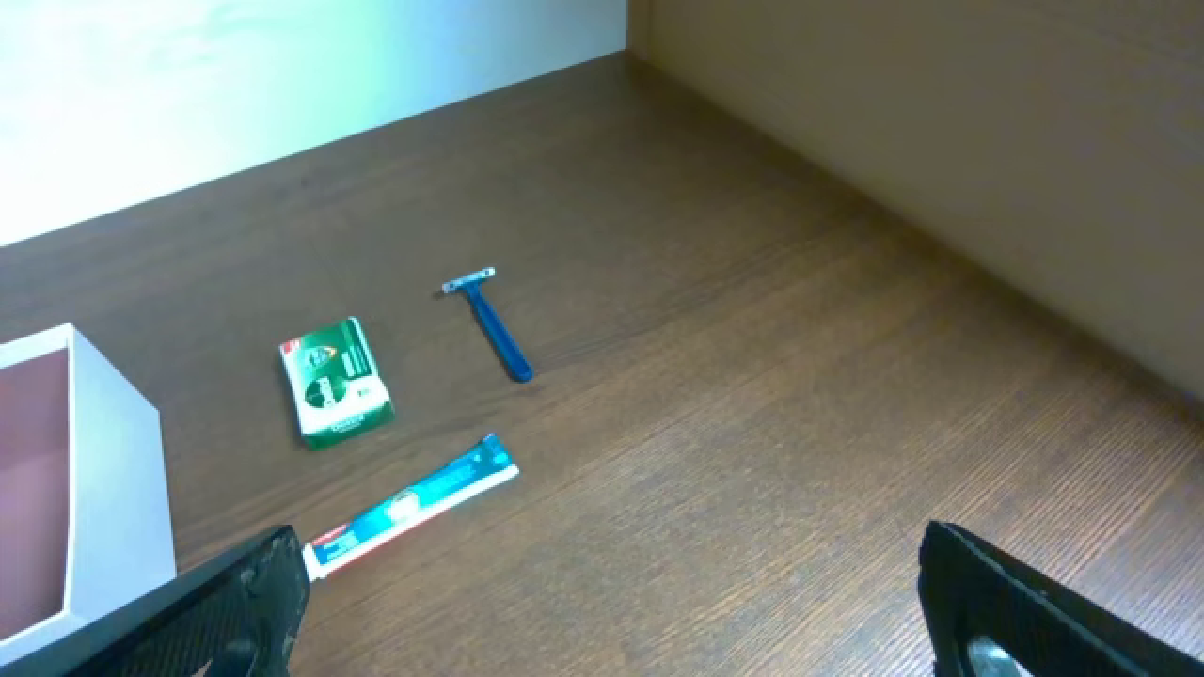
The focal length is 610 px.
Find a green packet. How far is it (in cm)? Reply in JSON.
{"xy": [341, 395], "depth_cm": 40.2}
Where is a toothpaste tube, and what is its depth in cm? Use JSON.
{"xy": [482, 469], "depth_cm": 38.4}
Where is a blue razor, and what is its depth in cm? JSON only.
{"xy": [465, 283], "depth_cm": 49.9}
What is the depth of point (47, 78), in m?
0.503
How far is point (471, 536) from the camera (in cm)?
36.5
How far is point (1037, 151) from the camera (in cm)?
45.5
